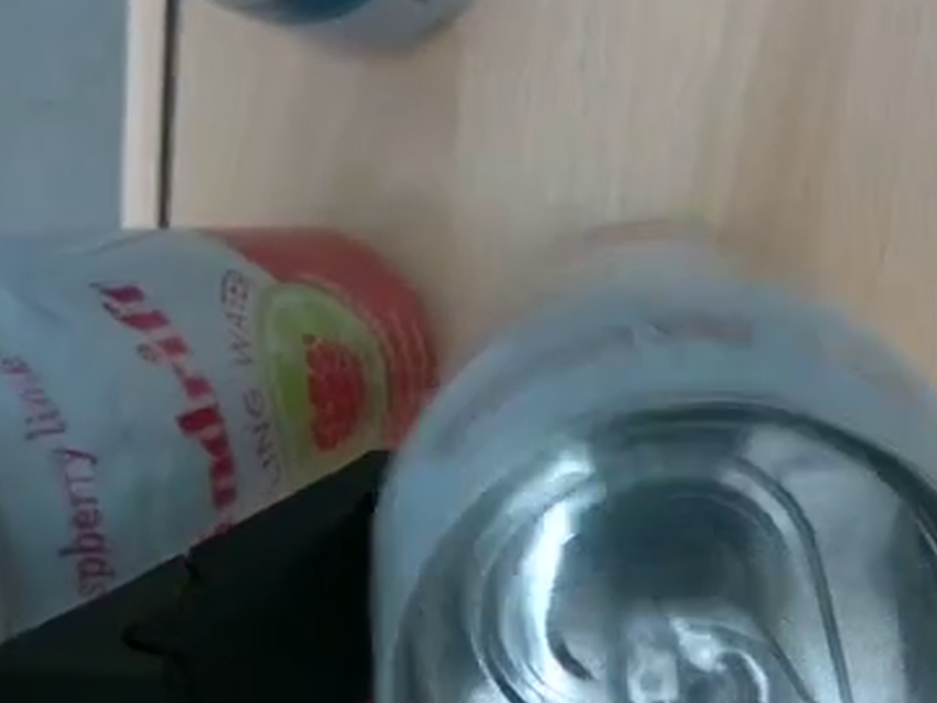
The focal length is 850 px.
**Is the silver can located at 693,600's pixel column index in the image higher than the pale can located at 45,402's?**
yes

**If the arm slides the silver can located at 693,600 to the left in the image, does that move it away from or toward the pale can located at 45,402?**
toward

